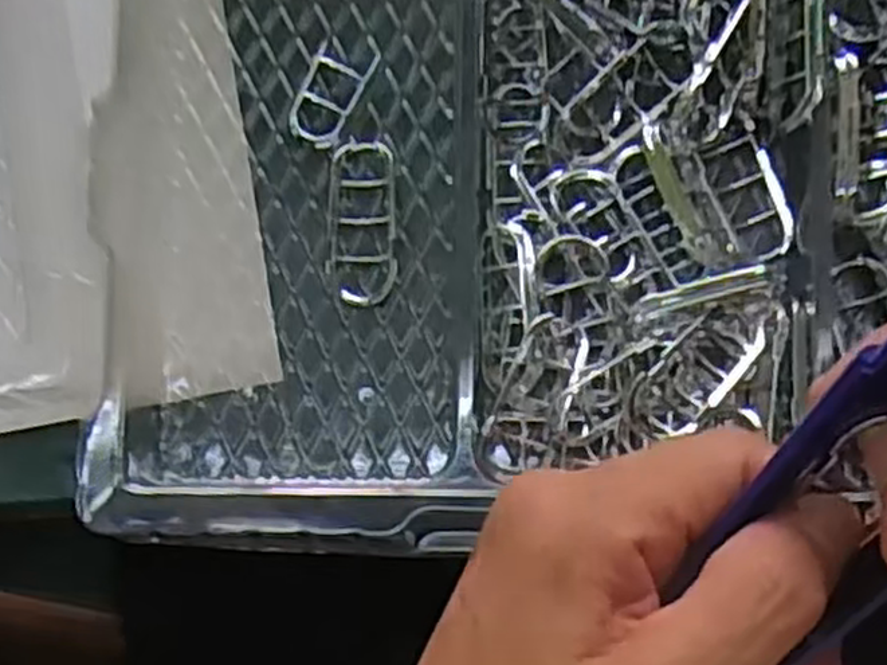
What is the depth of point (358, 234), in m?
0.32
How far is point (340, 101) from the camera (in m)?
0.32
